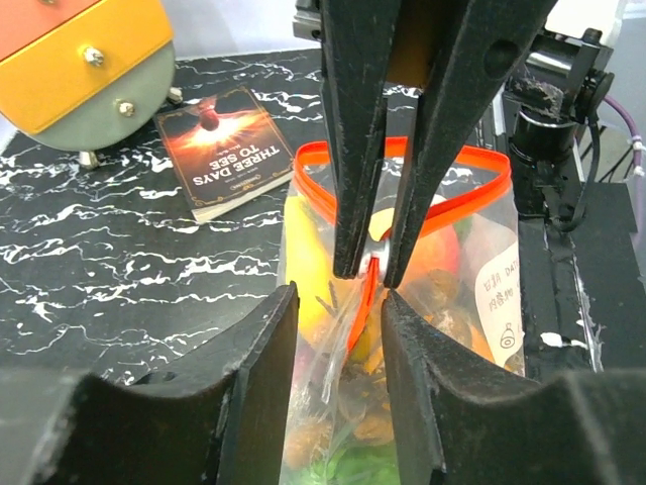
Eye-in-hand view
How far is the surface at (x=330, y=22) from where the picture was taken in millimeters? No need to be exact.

104

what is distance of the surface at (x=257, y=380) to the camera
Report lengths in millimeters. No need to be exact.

90

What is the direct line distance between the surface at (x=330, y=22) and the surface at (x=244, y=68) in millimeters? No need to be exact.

635

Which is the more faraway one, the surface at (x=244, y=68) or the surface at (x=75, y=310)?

surface at (x=244, y=68)

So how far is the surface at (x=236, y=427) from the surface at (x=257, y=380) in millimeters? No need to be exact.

17

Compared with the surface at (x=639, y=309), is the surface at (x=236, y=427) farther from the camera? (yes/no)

No

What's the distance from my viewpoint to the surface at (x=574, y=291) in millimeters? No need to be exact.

392

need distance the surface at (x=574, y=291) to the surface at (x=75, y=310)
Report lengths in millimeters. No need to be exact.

518

